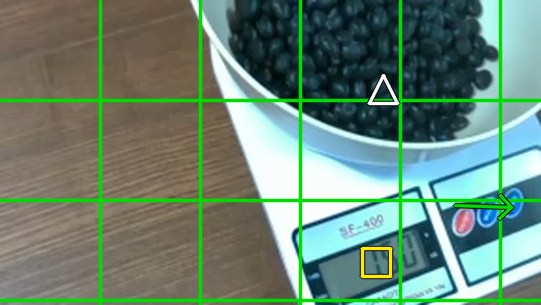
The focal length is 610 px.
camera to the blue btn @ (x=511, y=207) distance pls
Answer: 295 millimeters
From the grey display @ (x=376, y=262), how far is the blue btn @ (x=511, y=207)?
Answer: 77 millimeters
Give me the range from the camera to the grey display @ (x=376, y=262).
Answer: 285 millimeters
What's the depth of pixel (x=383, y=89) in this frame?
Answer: 276 millimeters
